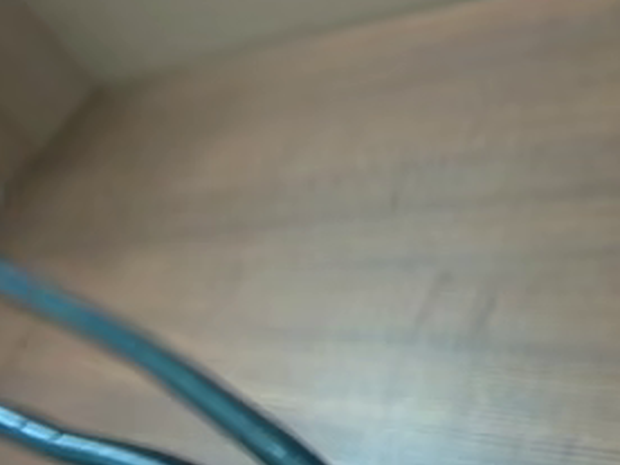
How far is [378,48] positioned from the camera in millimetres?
627

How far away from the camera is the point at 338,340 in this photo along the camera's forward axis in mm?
413

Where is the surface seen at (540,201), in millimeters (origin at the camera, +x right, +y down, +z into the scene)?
(129, -18, 395)

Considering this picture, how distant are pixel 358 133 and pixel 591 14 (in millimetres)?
189

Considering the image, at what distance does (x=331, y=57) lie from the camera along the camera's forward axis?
0.666 m

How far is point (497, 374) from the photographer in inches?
13.16

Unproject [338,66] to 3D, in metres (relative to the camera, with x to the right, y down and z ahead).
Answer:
(0.027, -0.144, 0.646)

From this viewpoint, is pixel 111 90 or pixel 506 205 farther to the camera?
pixel 111 90

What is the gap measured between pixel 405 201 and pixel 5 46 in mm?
600

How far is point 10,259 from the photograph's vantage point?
2.436ft

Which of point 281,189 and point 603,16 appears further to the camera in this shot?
point 281,189

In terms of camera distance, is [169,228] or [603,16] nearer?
[603,16]

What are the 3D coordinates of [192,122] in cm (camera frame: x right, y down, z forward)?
(-10.7, -10.4, 73.3)

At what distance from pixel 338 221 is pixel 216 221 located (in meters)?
0.124

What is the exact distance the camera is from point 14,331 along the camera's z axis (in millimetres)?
640

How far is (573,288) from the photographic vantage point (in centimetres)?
34.1

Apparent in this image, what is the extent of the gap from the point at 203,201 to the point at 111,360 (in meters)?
0.150

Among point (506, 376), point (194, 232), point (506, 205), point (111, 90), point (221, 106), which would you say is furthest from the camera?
point (111, 90)

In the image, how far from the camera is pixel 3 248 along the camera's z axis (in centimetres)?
77.1

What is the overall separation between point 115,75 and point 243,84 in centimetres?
25.7

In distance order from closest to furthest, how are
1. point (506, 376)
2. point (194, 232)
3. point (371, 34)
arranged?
point (506, 376), point (194, 232), point (371, 34)

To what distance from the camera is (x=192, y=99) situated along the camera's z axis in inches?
30.43

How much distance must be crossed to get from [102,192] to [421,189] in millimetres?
376
